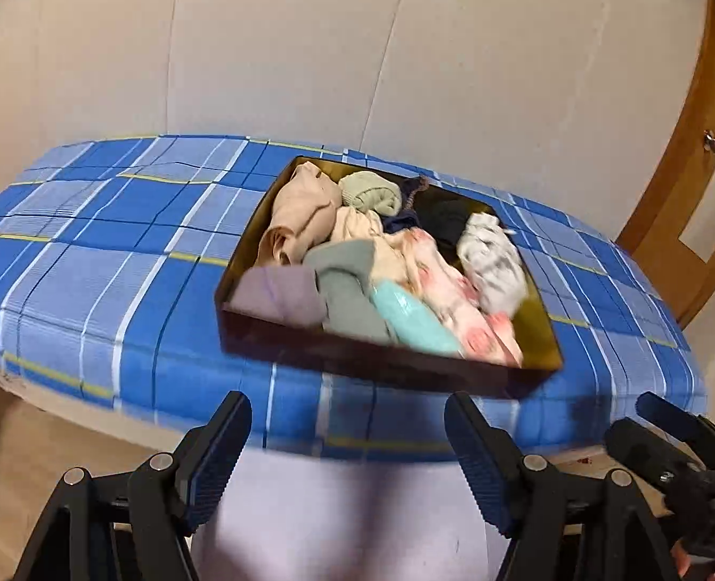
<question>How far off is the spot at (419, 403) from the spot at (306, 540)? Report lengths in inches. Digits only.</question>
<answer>11</answer>
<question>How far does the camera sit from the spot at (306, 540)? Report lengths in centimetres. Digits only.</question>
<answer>33</answer>
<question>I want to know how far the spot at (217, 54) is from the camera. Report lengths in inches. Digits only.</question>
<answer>17</answer>
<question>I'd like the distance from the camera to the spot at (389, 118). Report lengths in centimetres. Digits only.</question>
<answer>53</answer>
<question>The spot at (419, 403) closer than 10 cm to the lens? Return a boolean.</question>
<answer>False</answer>
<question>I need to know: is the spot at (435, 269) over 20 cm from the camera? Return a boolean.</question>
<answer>True</answer>
